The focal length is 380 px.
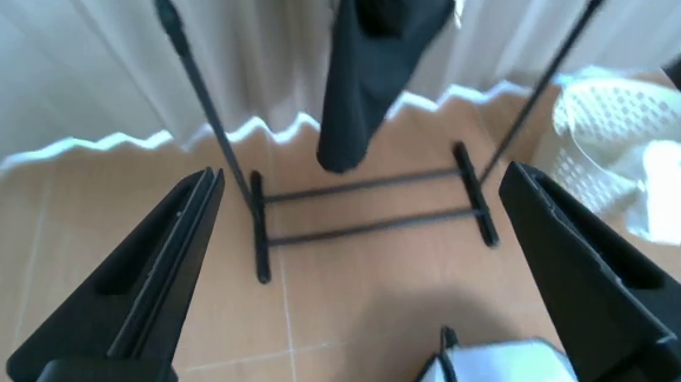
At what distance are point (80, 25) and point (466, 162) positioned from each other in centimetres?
129.8

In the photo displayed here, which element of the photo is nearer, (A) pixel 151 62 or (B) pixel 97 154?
(A) pixel 151 62

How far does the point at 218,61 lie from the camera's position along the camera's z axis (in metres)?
1.21

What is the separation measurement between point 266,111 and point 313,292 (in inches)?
26.39

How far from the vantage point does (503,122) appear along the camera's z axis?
1.59m

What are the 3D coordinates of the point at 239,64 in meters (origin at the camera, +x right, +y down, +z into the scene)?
(-0.328, -0.414, 1.252)

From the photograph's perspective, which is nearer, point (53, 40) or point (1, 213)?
point (53, 40)

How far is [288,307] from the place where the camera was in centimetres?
122.1

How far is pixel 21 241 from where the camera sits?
1366 millimetres

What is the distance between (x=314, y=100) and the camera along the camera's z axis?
1427 mm

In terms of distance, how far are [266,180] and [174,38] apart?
2.874 feet

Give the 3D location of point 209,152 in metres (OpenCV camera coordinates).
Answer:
(-0.521, -0.154, 1.532)

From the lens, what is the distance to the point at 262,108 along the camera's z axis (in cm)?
141.4

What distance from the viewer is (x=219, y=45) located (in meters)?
1.16

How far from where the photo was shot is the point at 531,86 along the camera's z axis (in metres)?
1.66

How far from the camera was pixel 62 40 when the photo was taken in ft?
3.48

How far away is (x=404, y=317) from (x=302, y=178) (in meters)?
0.62

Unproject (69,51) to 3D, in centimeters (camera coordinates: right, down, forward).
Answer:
(-78.1, -40.5, 109.2)

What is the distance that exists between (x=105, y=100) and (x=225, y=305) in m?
0.81

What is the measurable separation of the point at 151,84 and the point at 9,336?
0.93m

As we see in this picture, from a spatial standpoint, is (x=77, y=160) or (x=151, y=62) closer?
(x=151, y=62)
